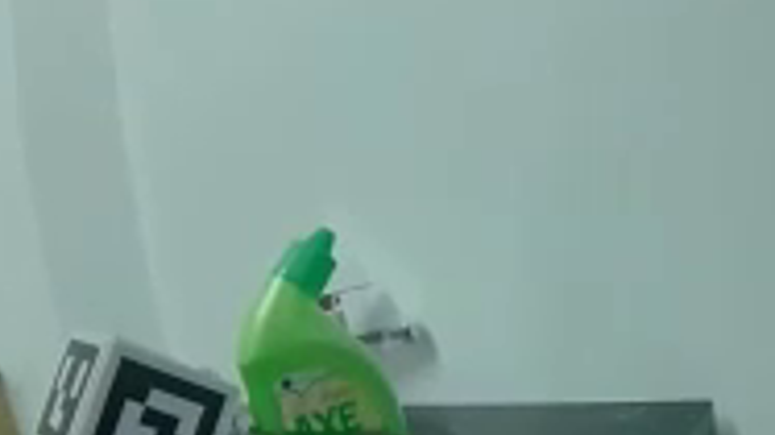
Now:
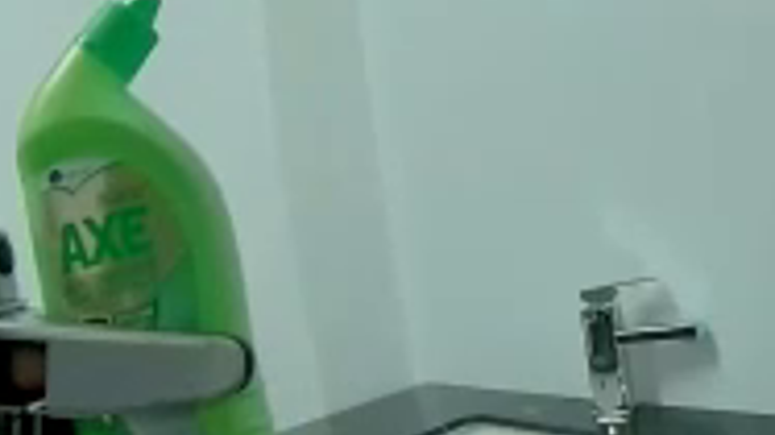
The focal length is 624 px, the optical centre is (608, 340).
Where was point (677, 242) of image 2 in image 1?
[394, 241]
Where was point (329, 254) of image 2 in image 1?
[84, 268]
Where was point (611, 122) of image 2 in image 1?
[329, 128]
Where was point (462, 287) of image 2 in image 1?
[212, 295]
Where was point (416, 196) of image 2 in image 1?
[167, 206]
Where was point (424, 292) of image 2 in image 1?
[180, 301]
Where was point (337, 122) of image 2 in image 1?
[91, 134]
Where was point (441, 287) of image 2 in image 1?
[194, 296]
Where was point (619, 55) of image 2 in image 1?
[335, 64]
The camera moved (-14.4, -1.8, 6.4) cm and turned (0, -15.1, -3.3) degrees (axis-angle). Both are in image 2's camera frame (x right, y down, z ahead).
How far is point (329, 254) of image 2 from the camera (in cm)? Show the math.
Match in image 1: (84, 268)
Lens distortion: too large to triangulate
Depth by eye ≈ 102.7 cm
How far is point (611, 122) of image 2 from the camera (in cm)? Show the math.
Match in image 1: (329, 128)
Lens distortion: too large to triangulate
Depth by eye ≈ 77.5 cm
